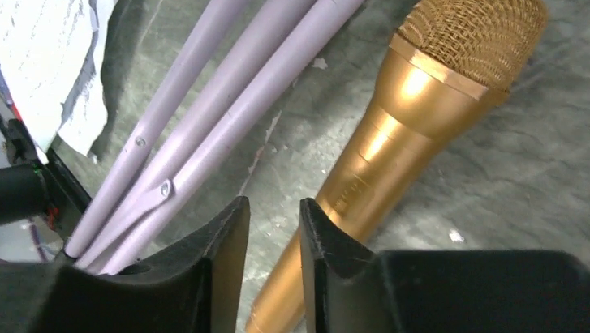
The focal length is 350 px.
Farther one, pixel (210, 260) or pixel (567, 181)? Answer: pixel (567, 181)
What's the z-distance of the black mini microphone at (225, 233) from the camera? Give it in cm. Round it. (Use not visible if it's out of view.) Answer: not visible
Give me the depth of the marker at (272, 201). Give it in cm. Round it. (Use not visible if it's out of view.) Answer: not visible
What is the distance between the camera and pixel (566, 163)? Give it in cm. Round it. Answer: 14
